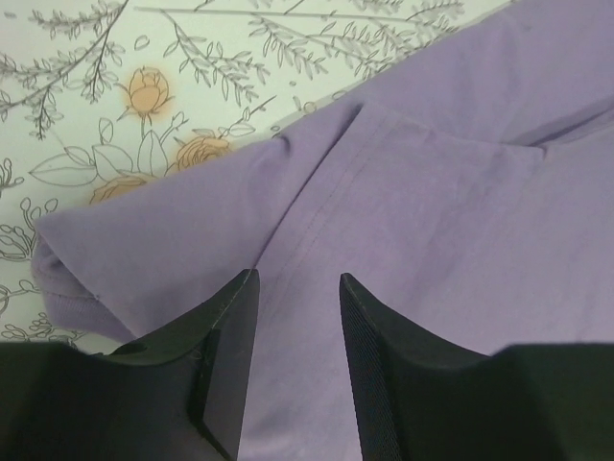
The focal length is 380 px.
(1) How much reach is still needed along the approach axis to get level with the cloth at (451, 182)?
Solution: 2.5 inches
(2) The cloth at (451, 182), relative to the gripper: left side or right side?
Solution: Right
